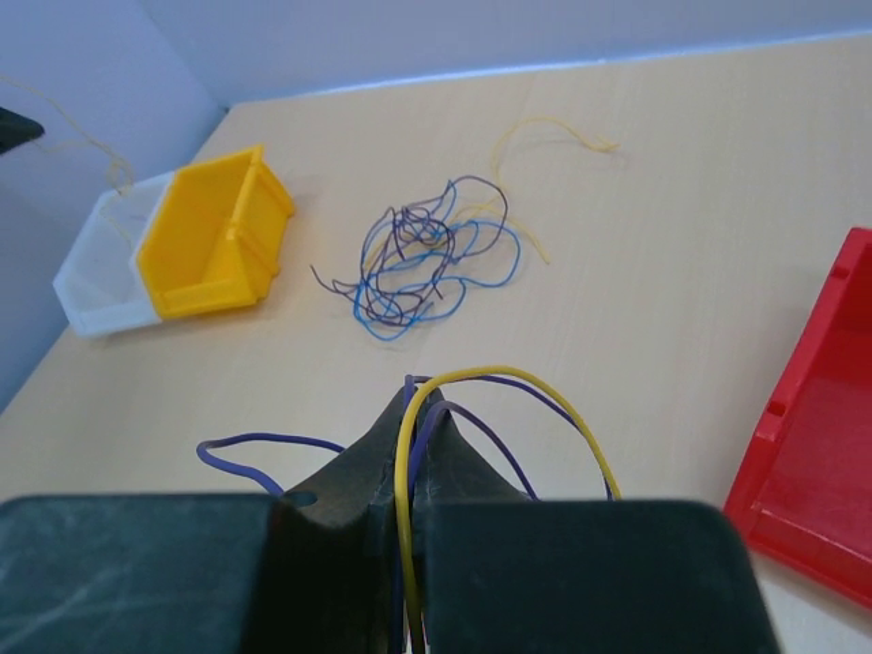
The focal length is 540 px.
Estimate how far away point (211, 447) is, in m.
0.466
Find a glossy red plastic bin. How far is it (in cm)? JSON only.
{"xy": [800, 496], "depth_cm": 29.8}
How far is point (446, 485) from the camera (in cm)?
8.0
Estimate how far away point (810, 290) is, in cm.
36.2
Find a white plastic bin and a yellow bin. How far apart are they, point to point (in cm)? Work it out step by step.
White plastic bin: pixel (101, 292), depth ~ 61.3 cm
Yellow bin: pixel (210, 248), depth ~ 63.0 cm
Difference in the image plane ~ 13.0 cm
Depth difference = 63.0 - 61.3 = 1.7 cm
Distance = sqrt(difference in the image plane**2 + depth difference**2) = sqrt(13.0**2 + 1.7**2) = 13.1 cm
